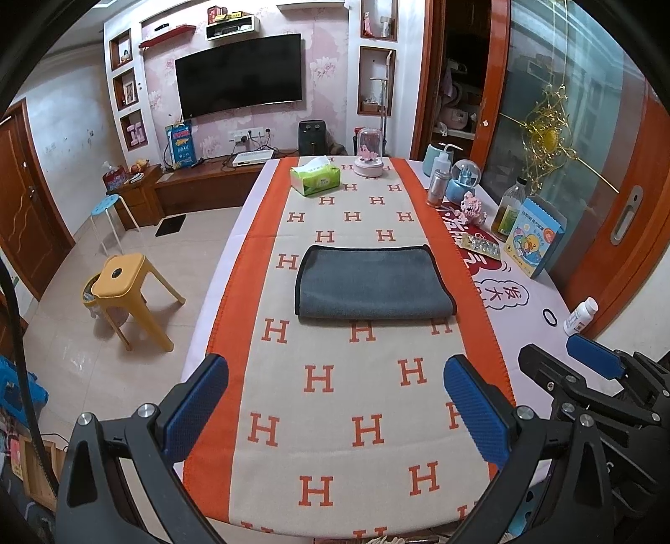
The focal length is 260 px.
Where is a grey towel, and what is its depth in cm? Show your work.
Position in the image: (340, 282)
Opposite edges: (296, 282), (442, 282)
Span in pixels = 442 − 296 = 146 px
Physical span ≈ 29.5 cm
Depth = focal length × physical span ÷ span in pixels = 260 × 29.5 ÷ 146 = 52.5 cm
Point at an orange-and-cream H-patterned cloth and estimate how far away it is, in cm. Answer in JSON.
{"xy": [336, 431], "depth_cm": 32.3}
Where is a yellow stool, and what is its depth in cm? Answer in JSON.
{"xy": [119, 282], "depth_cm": 90.8}
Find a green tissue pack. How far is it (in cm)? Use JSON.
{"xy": [317, 176], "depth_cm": 72.7}
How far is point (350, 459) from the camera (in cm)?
29.5
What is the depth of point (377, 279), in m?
0.51
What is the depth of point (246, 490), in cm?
25.4
